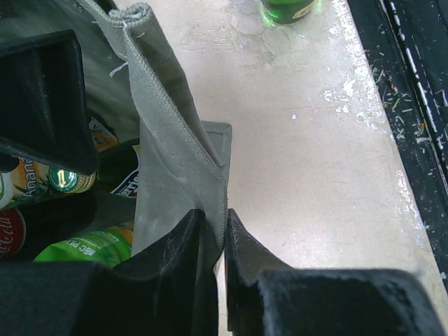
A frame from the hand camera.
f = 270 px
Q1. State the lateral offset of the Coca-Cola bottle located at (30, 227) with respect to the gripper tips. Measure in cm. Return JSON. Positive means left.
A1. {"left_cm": 20.5}

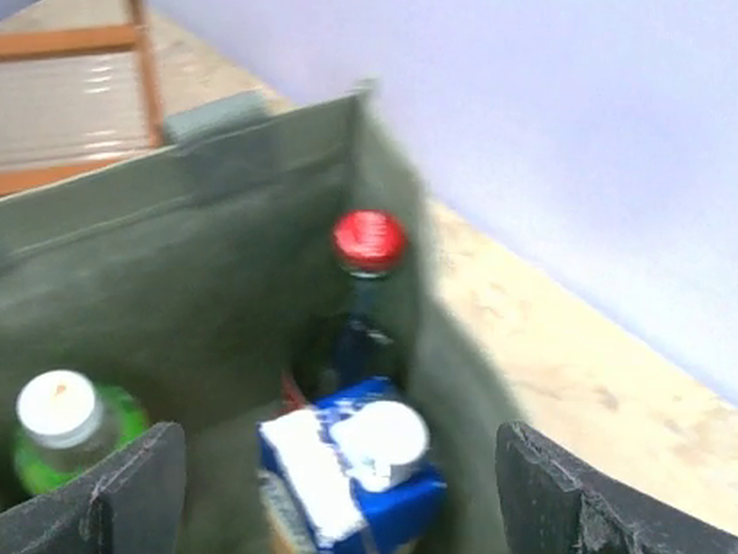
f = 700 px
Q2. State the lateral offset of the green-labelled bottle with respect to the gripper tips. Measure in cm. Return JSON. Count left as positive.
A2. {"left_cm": 11.3}

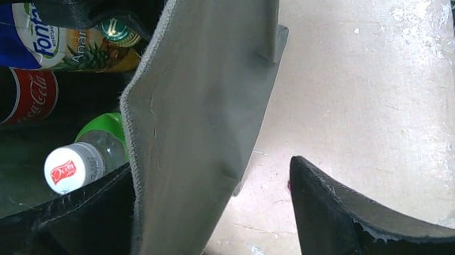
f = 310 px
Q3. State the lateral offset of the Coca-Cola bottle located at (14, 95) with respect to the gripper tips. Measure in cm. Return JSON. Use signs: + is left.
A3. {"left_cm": 17.8}

